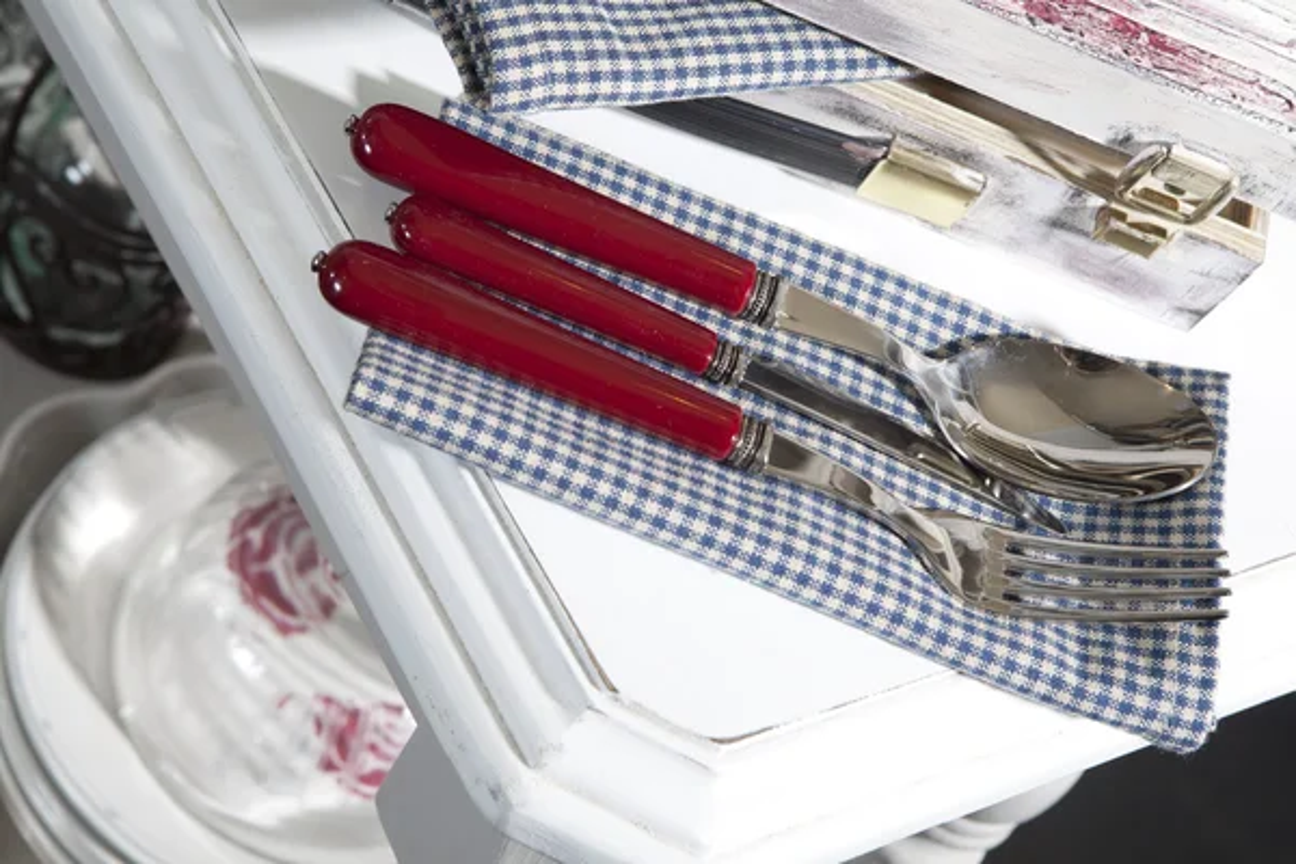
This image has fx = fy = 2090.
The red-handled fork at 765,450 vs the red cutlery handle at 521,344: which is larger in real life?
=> The red-handled fork
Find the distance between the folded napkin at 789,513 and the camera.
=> Roughly 459 millimeters
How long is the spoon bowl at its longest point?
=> Roughly 72 millimeters
